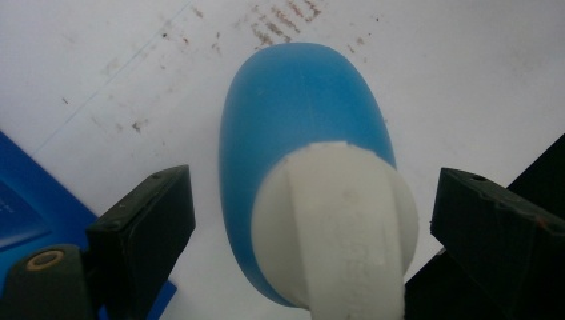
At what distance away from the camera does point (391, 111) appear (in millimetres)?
245

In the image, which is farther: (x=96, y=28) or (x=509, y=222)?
(x=96, y=28)

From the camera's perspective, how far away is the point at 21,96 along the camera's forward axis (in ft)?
0.735

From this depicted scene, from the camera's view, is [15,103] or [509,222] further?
[15,103]

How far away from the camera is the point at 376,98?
0.243 metres

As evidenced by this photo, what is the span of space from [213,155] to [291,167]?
0.626 ft

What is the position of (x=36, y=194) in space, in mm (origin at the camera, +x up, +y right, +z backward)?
(-23, -171, -199)

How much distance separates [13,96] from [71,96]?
0.140 feet

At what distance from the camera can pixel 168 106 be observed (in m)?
0.232

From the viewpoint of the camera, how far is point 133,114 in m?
0.230

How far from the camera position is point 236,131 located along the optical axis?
79 millimetres

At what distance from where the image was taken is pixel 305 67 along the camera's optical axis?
0.266 ft

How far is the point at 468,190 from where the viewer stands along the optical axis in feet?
0.260

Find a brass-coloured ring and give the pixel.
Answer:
[44, 260]

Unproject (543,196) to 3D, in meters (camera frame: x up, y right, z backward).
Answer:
(-0.033, 0.236, -0.260)

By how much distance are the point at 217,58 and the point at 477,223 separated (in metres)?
0.211

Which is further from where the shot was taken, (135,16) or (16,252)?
(135,16)

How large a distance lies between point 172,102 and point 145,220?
0.603 ft
